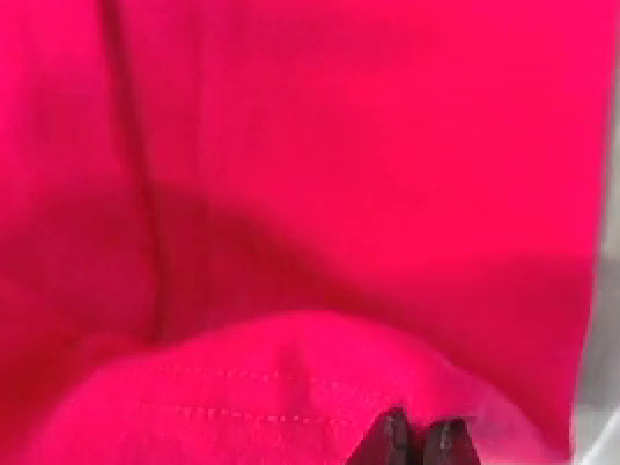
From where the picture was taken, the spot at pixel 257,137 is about 9.6 inches away.
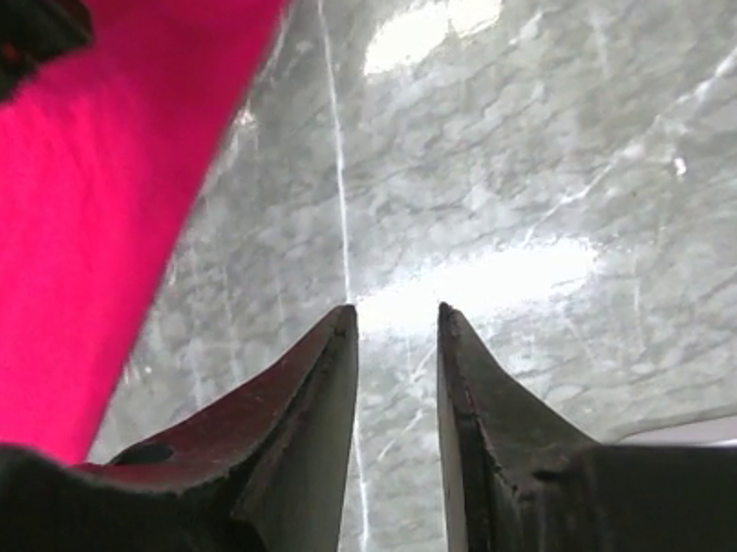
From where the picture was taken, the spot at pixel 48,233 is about 17.2 inches away.
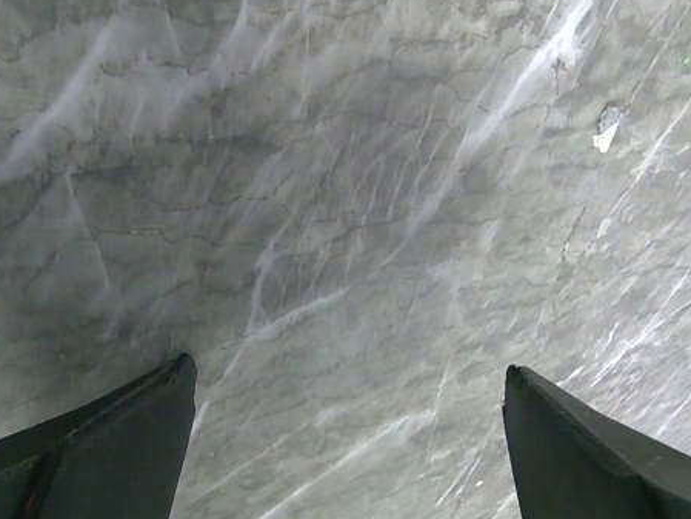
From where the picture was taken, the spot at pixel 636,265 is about 9.1 inches away.
